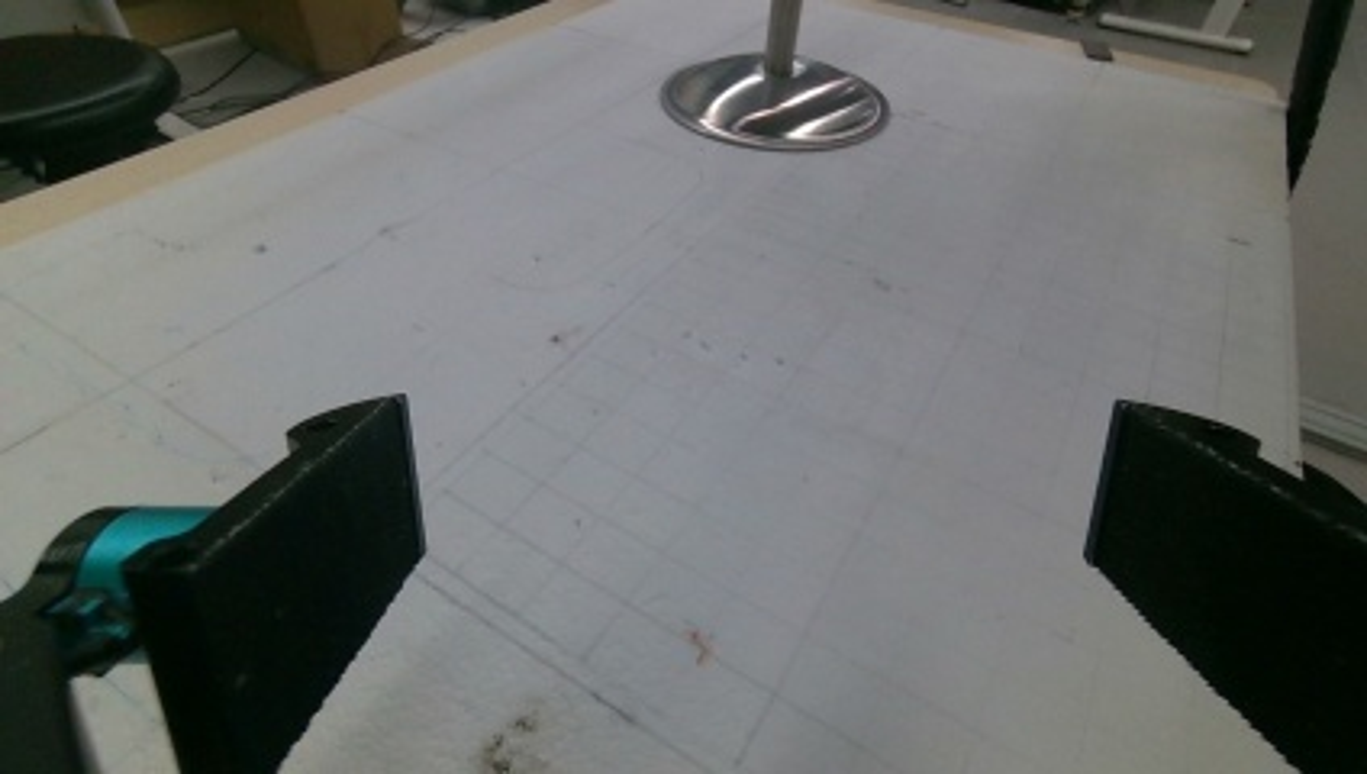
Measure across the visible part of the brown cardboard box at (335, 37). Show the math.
Actual size: about 42.8 cm
Edge pixels: (246, 37), (398, 37)
Size in pixels = 398 - 246 = 152 px
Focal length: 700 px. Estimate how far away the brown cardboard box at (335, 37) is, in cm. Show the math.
Depth = focal length * actual size / size in pixels = 700 * 42.8 / 152 = 197.1 cm
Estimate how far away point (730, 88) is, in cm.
45.5
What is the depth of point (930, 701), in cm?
18.4
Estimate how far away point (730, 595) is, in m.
0.204
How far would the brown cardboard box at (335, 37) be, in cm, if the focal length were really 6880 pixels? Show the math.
Depth = focal length * actual size / size in pixels = 6880 * 42.8 / 152 = 1937.3 cm
